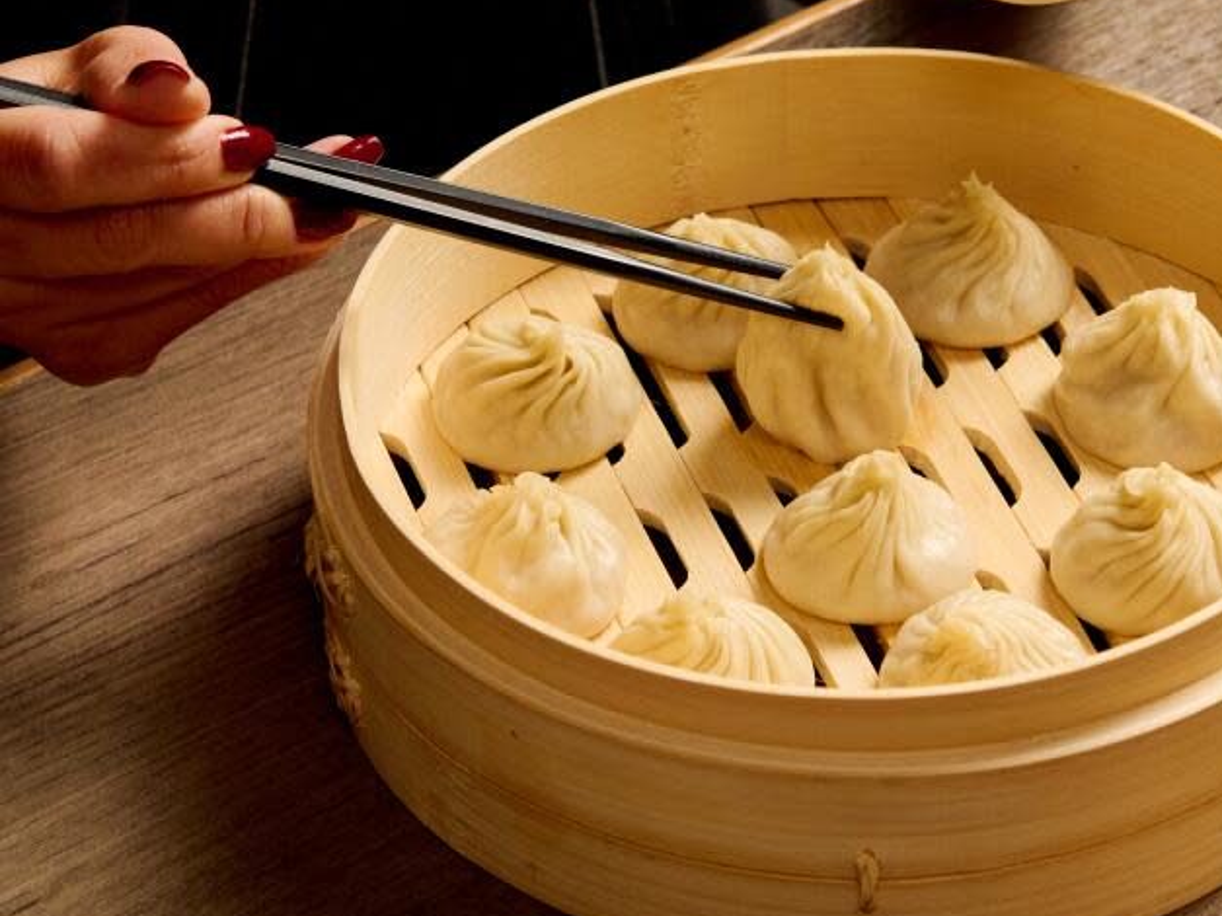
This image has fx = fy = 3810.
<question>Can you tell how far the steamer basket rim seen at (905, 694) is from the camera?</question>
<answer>roughly 787 mm</answer>
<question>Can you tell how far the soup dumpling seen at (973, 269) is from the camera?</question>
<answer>roughly 942 mm</answer>
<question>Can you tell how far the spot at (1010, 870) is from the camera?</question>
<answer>roughly 814 mm</answer>
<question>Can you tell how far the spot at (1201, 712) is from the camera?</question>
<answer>roughly 806 mm</answer>
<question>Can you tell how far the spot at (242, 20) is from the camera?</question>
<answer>roughly 1156 mm</answer>
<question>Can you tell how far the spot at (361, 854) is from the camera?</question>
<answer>roughly 857 mm</answer>
